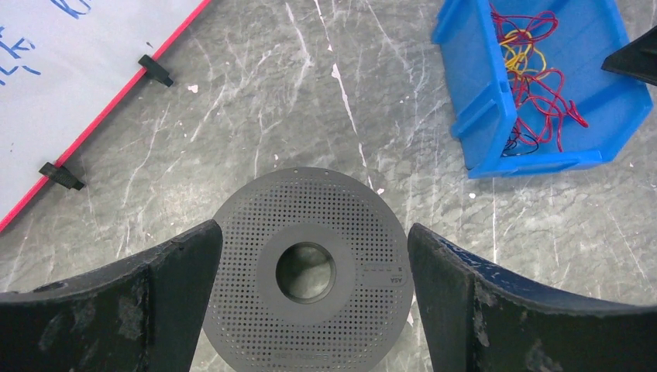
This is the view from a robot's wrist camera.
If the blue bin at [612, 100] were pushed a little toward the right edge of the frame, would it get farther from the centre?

yes

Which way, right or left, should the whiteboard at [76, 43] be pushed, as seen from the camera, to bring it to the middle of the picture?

right

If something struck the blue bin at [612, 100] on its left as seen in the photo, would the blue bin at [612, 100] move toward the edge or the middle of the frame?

the edge

